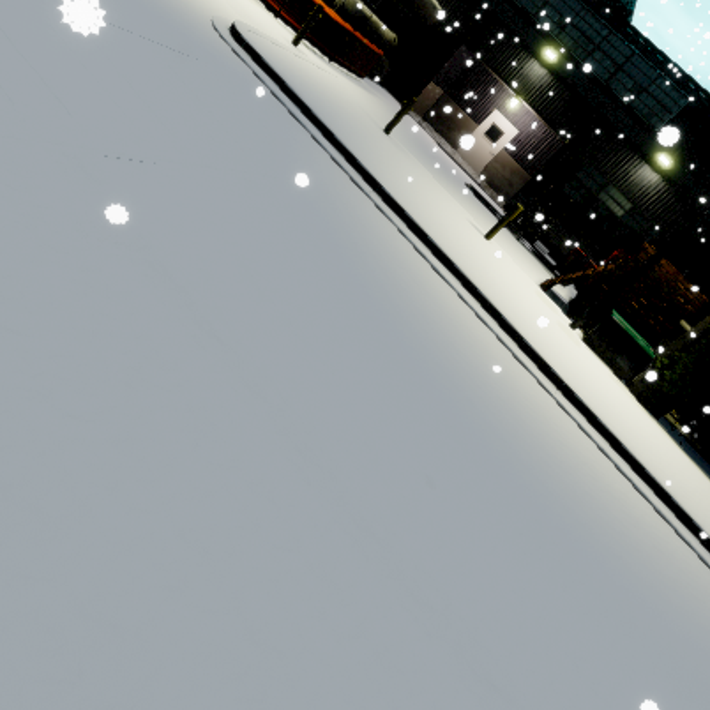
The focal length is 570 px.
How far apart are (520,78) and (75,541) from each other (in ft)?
78.0

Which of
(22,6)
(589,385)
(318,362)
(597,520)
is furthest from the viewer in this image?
(589,385)

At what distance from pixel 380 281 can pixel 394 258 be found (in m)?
1.30

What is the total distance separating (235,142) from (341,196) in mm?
2226

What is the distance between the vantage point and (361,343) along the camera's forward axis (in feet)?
20.3

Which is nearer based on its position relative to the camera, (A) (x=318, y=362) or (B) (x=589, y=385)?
(A) (x=318, y=362)

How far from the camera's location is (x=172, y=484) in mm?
3333

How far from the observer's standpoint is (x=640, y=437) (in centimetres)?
1111

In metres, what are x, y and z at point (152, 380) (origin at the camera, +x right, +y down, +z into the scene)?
(-1.33, 0.15, 3.75)

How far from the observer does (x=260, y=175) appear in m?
7.49

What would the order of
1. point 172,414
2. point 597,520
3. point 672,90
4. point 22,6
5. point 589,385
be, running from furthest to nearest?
1. point 672,90
2. point 589,385
3. point 597,520
4. point 22,6
5. point 172,414

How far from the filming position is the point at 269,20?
620 inches

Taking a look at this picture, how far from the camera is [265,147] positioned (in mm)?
8401

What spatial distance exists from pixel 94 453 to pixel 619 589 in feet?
19.4

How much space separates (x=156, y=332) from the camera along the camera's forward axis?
406 cm

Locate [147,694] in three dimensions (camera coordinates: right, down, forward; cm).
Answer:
(-89, 145, 257)

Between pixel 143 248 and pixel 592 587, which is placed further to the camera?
pixel 592 587

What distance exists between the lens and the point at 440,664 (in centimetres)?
388

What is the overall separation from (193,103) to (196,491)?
6.11 metres

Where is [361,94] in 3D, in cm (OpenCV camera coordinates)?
(20, -867, 1805)

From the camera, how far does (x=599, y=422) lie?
32.6 ft

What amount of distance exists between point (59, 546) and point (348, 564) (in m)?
1.85

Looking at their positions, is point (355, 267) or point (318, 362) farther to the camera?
point (355, 267)
